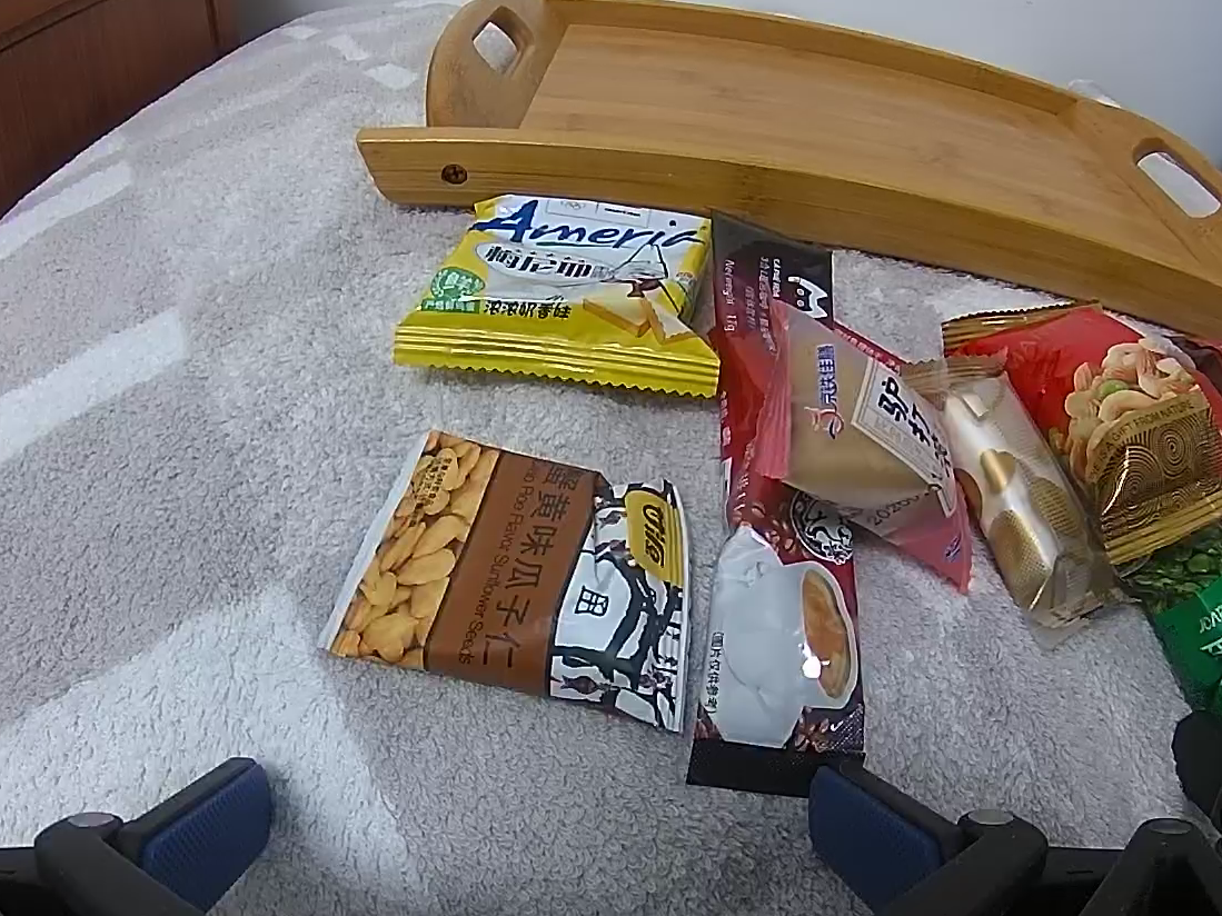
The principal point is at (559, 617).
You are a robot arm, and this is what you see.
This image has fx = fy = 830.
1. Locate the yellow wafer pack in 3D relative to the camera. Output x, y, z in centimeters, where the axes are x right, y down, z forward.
(0.1, -6.7, 19.0)
